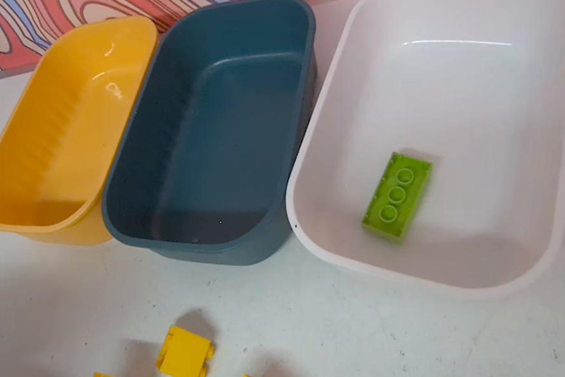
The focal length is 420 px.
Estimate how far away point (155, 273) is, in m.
0.39
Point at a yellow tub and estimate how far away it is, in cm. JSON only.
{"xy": [37, 196], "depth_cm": 48.1}
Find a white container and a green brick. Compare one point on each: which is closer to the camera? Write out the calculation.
White container: pixel (458, 56), depth ≈ 37.4 cm
Green brick: pixel (403, 180), depth ≈ 32.8 cm
Comparison: 32.8 < 37.4
Answer: green brick
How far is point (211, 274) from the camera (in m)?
0.37
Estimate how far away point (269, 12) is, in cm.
41.8
